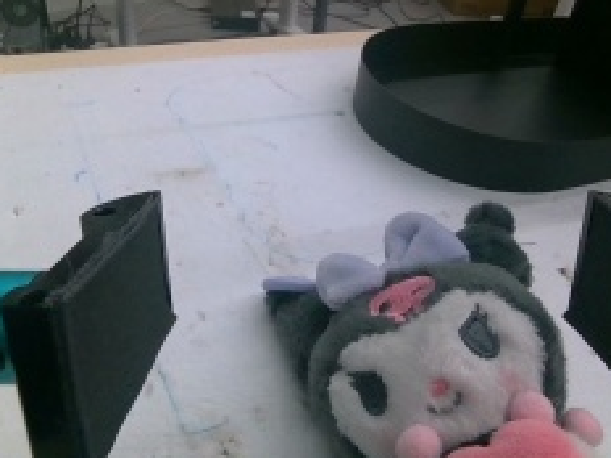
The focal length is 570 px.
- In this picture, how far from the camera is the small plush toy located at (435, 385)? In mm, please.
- 134 millimeters.
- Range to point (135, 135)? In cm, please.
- 29.4 centimeters.
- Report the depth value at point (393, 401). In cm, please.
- 13.7 centimeters.
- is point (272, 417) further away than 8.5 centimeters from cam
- Yes.
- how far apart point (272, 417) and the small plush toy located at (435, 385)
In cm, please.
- 6.3 centimeters.
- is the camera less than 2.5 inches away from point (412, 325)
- No.
